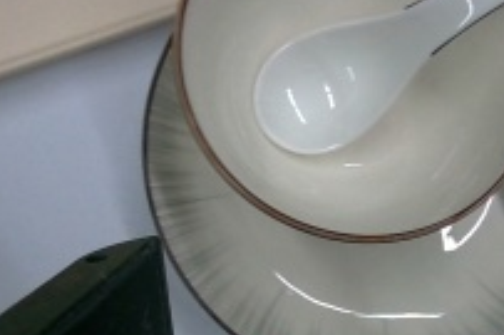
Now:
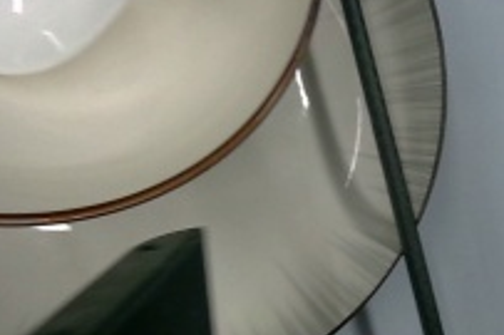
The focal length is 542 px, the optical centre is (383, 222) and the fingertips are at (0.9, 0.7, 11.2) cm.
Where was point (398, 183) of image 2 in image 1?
out of view
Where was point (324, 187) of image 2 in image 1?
[503, 218]
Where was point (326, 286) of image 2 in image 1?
out of view
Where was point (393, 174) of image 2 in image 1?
out of view
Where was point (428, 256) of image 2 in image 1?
out of view
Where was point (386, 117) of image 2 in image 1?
out of view
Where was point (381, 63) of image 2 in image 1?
out of view
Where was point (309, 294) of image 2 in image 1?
[502, 297]
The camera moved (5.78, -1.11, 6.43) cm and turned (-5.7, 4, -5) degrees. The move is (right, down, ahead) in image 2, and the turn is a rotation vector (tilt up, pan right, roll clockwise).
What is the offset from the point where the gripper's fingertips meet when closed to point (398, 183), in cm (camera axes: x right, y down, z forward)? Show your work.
Same point in image 1: out of view, so can't triangulate
Depth ≈ 16.4 cm
Right of the camera = (x − centre x) × depth / focal length = (398 − 383) × 16.4 / 542 = 0.5 cm
Down from the camera = (y − centre y) × depth / focal length = (183 − 222) × 16.4 / 542 = -1.2 cm
From the fingertips = (right, down, depth) − fingertips = (0.5, -1.2, 16.4) − (0.9, 0.7, 11.2) = (-0.4, -1.9, 5.2) cm
Would closing now pinch that exact spot? no
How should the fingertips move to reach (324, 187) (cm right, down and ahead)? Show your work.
Same point in image 1: (503, 218)
Lens distortion: small
Without the rotation = (503, 218) rotated by (5.7, -4, 5) degrees = (467, 173)
Disparity in x = 467 − 324 = 143 px
Pixels from centre = 467 − 383 = 84 px
Depth = (focal length × move right − pixels from centre × move ahead) / disparity = (542 × 5.78 − 84 × 6.43) / 143 = (3132.76 − 540.12) / 143 = 2592.64 / 143 = 18.1 cm
Right of the camera = (x − centre x) × depth / focal length = (324 − 383) × 18.1 / 542 = -2.0 cm
Down from the camera = (y − centre y) × depth / focal length = (187 − 222) × 18.1 / 542 = -1.2 cm
From the fingertips = (right, down, depth) − fingertips = (-2.0, -1.2, 18.1) − (0.9, 0.7, 11.2) = (-2.9, -1.9, 6.9) cm
Would closing now pinch that exact spot? no
